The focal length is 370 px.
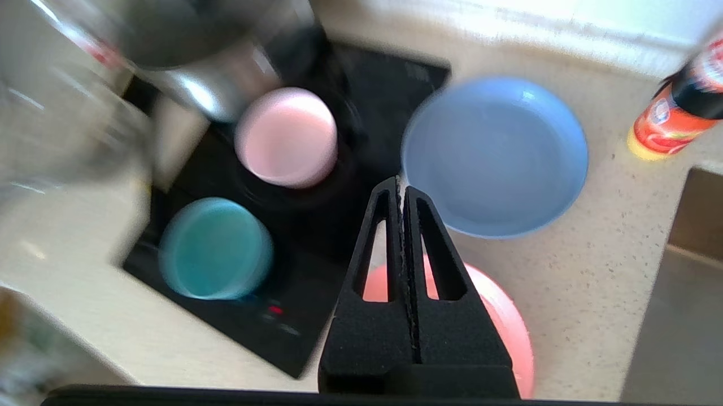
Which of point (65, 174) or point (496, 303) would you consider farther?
point (65, 174)

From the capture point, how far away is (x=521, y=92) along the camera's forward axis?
0.460m

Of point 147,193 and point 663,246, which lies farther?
point 147,193

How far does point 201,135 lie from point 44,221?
0.924 ft

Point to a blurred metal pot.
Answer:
(186,61)

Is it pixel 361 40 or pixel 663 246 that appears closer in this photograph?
pixel 663 246

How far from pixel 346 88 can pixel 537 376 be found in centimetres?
42.3

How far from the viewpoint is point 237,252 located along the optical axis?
462 millimetres

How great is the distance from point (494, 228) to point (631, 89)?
9.59 inches

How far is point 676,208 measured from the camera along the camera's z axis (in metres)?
0.391

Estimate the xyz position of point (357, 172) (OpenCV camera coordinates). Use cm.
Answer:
(-0.6, -4.6, 47.7)

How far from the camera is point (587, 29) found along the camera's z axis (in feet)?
1.440

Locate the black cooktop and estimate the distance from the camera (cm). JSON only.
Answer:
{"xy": [317, 237], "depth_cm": 46.2}

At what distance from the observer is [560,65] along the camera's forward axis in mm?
466

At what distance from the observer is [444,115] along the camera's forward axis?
47.0 cm

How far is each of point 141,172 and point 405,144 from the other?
0.402 metres

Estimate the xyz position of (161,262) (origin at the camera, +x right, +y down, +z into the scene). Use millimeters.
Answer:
(-272, 75, 494)

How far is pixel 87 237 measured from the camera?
21.13 inches

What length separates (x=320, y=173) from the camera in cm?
46.9
